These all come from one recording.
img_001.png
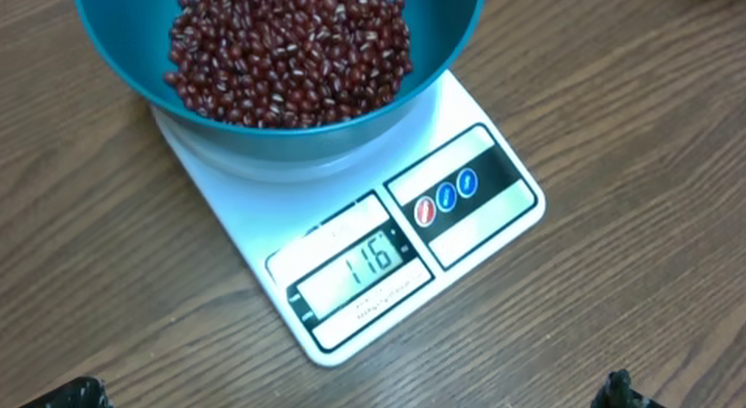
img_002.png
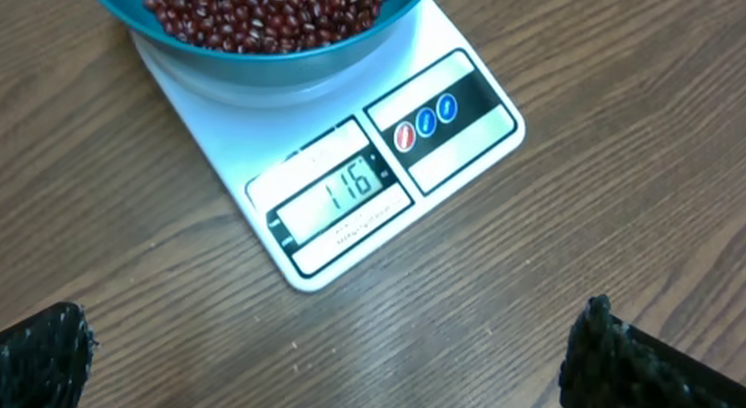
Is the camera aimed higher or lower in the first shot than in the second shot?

higher

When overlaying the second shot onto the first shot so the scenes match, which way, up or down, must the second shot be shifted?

down

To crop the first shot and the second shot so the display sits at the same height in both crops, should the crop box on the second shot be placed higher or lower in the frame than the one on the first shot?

higher

